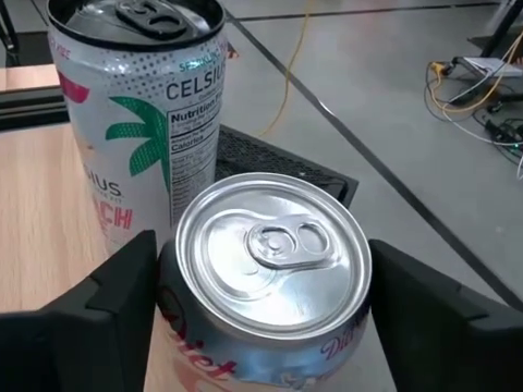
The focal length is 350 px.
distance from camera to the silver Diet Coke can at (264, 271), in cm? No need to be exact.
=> I'd estimate 9 cm.
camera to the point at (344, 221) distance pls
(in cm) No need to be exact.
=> It's roughly 11 cm from the lens.
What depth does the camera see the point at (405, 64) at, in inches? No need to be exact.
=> Depth: 112 in.
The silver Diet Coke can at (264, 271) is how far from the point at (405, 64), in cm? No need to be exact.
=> 316 cm or so.
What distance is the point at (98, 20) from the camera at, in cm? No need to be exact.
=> Roughly 10 cm.
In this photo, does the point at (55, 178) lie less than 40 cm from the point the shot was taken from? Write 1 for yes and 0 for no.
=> 1
